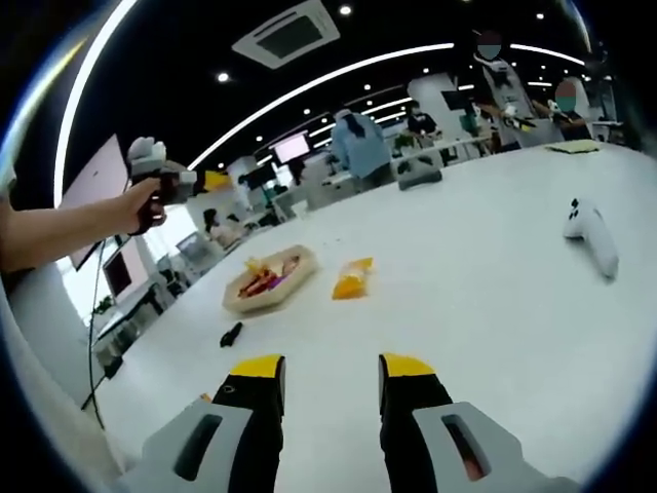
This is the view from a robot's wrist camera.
How far off is the light brown wooden tray at (269, 279) from the small bright orange packet at (352, 278)?
Options: 21 cm | 5 cm | 10 cm
21 cm
How far off is the light brown wooden tray at (269, 279) from whoever took this picture?
Options: 62 cm | 42 cm
42 cm
Say the depth of the small bright orange packet at (352, 278).
Options: 28 cm | 16 cm | 9 cm
28 cm
The big smooth white table at (482, 298) is how far from the camera?
Options: 5 cm | 17 cm | 33 cm | 9 cm
17 cm
